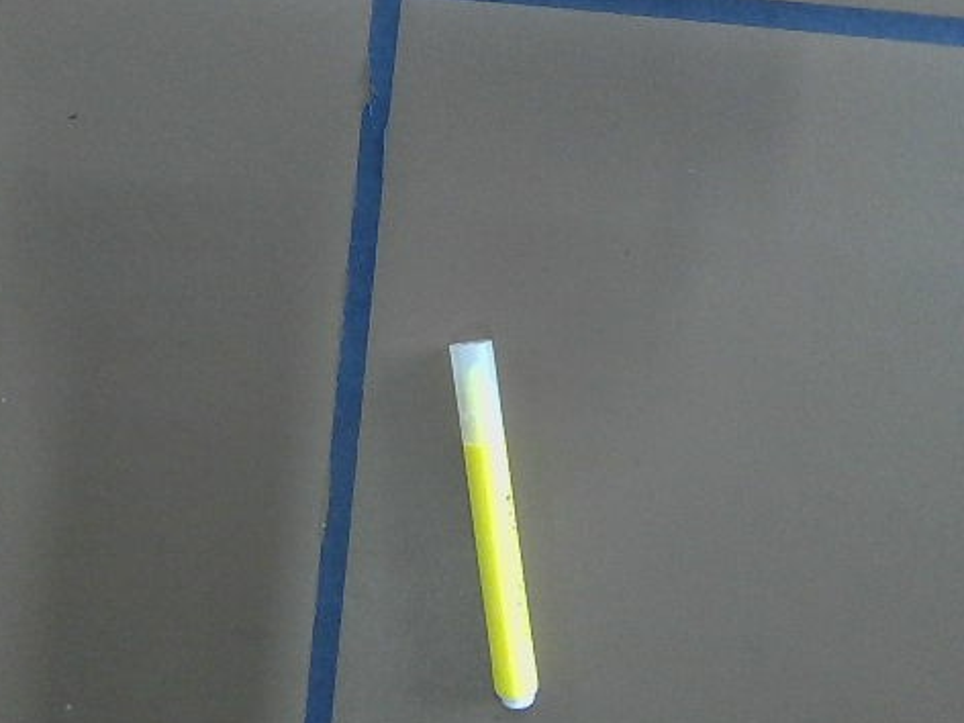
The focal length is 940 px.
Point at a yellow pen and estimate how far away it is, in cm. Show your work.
Pixel: (472, 358)
Edge pixels: (471, 343), (519, 708)
Apparent size = √((519 − 471)² + (708 − 343)²) = 368 px
Actual size ≈ 13.3 cm
Distance = focal length × actual size ÷ apparent size = 940 × 13.3 ÷ 368 = 34.0 cm
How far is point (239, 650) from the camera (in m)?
0.35
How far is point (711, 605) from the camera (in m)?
0.35
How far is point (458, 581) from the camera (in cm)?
34.8
